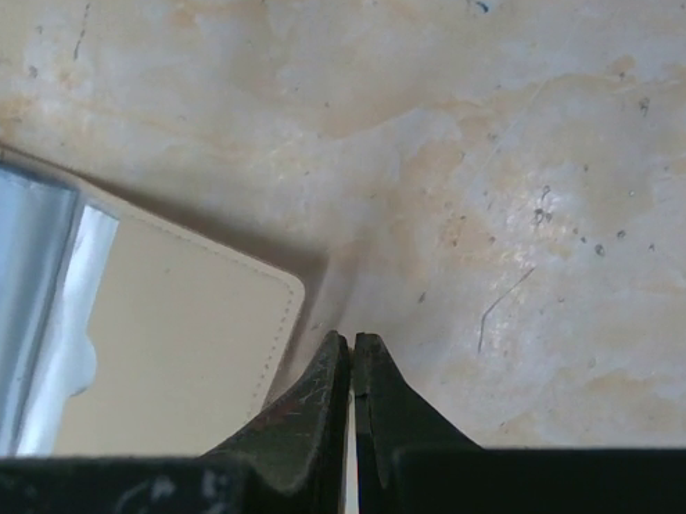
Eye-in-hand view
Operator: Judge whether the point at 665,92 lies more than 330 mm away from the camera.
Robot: nope
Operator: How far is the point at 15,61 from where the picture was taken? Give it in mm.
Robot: Depth: 177 mm.
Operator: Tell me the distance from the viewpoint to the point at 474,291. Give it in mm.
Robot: About 180 mm from the camera.
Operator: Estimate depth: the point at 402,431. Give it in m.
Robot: 0.084 m, roughly.
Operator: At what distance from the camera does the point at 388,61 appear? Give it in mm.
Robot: Depth: 168 mm.
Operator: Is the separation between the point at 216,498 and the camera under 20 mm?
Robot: nope
